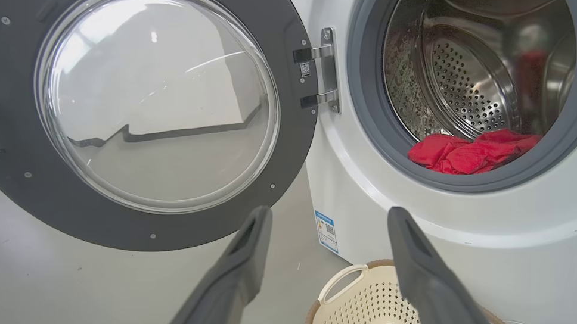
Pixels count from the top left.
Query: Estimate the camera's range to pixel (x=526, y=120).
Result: Somewhere near 59.8 cm.
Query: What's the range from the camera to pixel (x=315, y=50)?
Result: Around 50.2 cm.
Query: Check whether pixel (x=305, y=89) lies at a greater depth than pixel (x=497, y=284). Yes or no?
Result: yes
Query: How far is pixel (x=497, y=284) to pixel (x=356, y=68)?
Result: ~40.1 cm
